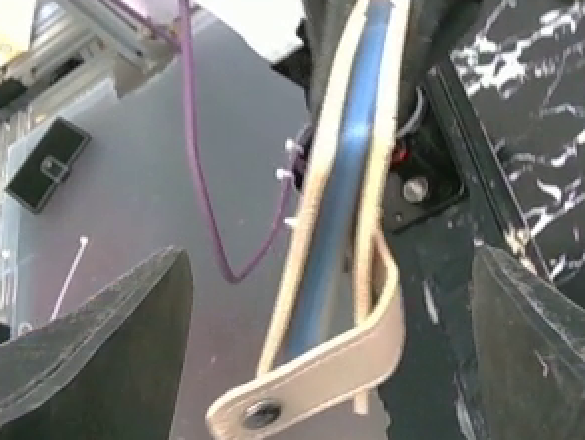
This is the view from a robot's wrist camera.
Measured in 3D, the distance from pixel [538, 405] to pixel [140, 40] is 33 inches.
In the depth comparison of pixel [516, 26] and pixel [154, 433], the closer one is pixel [154, 433].
Checking pixel [140, 40] against pixel [394, 220], the one with less depth is pixel [394, 220].
Pixel [506, 243] has a depth from the camera of 21 inches.
The 3D distance between pixel [494, 122] and pixel [506, 243] comes to 4 inches.
Straight-line distance, pixel [516, 26] to pixel [394, 220]: 7 inches.
